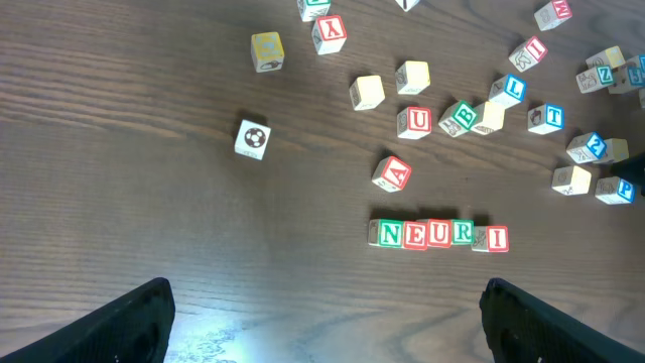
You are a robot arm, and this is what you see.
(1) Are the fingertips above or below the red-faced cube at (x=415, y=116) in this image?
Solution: The fingertips appear below the red-faced cube at (x=415, y=116) in the image.
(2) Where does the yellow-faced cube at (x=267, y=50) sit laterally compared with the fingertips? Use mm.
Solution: For the yellow-faced cube at (x=267, y=50): 62 mm left.
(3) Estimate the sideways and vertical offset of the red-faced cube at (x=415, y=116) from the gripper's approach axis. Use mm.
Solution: Move the gripper 107 mm right and 28 mm down.
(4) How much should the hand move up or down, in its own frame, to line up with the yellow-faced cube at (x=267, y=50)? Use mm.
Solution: Go 44 mm up.
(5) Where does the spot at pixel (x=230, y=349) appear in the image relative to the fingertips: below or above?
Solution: In the image, the spot at pixel (x=230, y=349) is below the fingertips.
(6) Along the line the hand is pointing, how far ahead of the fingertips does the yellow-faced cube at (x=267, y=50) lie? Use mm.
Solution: Approx. 310 mm.
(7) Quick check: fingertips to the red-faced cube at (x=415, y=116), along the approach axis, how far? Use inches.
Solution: I'd say 12.3 in.
